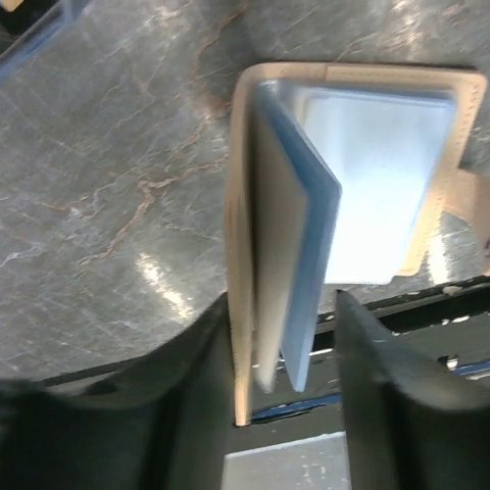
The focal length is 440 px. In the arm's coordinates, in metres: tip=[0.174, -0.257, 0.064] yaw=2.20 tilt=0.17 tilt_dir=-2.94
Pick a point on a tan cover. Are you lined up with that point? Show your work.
Tan cover: pixel (461, 193)
Where the gripper would land: (278, 201)
Offset right in the image ≈ 0.080 m
Offset up in the image ≈ 0.004 m
Image right, in the arm's axes = (cos(yaw), sin(yaw)) = (cos(2.20), sin(2.20)) = (-0.589, 0.808)
Image up, in the arm's axes = (-sin(yaw), cos(yaw)) = (-0.808, -0.589)
Move = offset right * image right + offset up * image up = 0.080 * (-0.589, 0.808) + 0.004 * (-0.808, -0.589) = (-0.050, 0.062) m
New position = tip + move = (0.174, -0.257) + (-0.050, 0.062) = (0.124, -0.195) m
Length of the move = sqrt((-0.050)^2 + 0.062^2) = 0.080 m
Lined up (within 0.02 m)? 0.080 >= 0.02, so no
